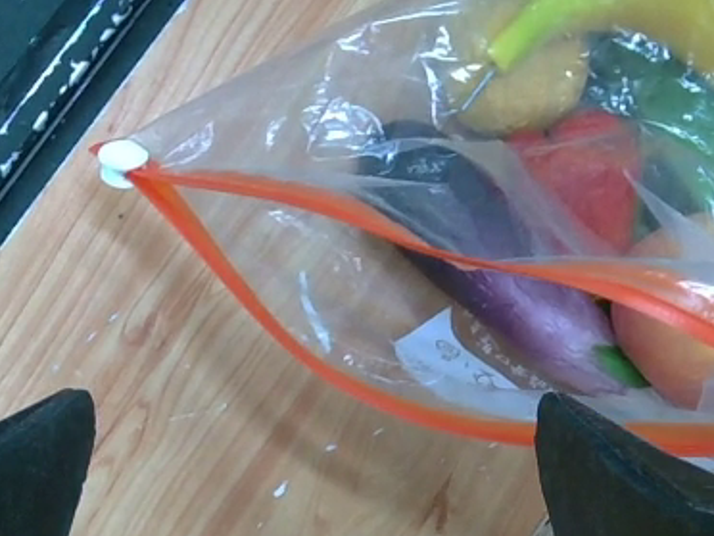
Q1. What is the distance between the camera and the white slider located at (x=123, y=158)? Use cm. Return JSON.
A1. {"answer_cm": 24.1}

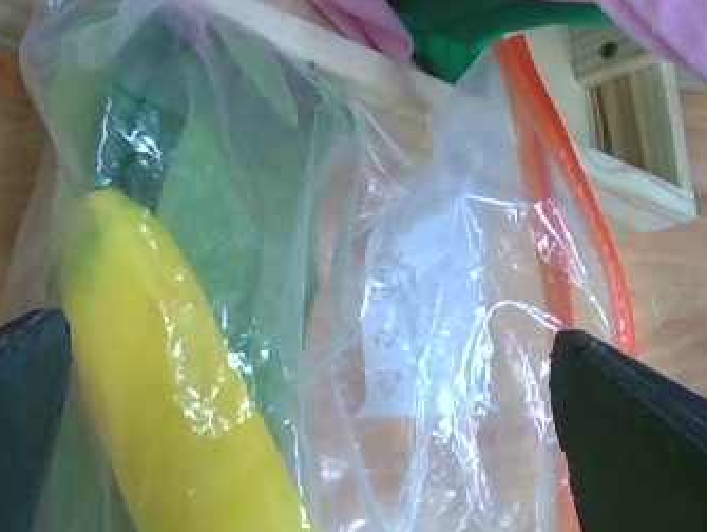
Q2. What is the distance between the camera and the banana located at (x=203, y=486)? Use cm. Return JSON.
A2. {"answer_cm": 16.9}

